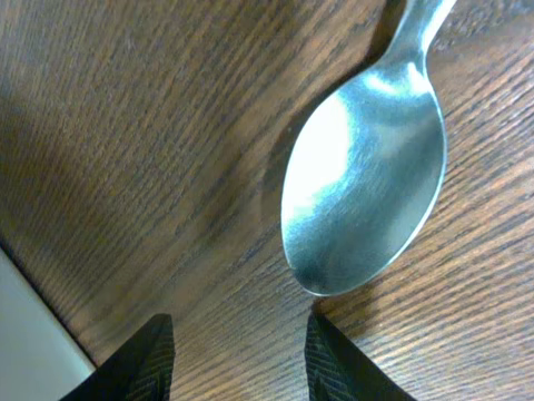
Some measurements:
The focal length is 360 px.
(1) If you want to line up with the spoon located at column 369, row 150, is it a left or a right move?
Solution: Pretty sure it's right.
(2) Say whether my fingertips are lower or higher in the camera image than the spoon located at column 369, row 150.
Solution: The fingertips are lower in the camera image.
